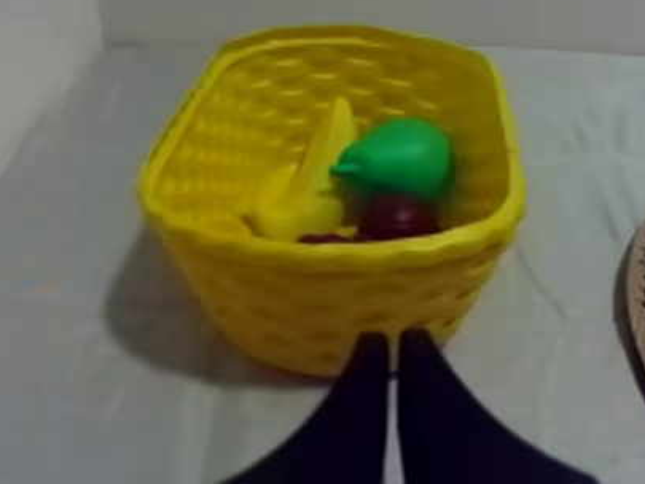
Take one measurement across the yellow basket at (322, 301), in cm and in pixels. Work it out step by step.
Actual span: about 18.0 cm
Edge pixels: (161, 240), (518, 143)
Span in the image = sqrt((518 - 161)^2 + (240 - 143)^2) = 370 px
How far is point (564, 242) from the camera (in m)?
0.395
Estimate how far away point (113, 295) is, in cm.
35.6
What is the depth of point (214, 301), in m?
0.278
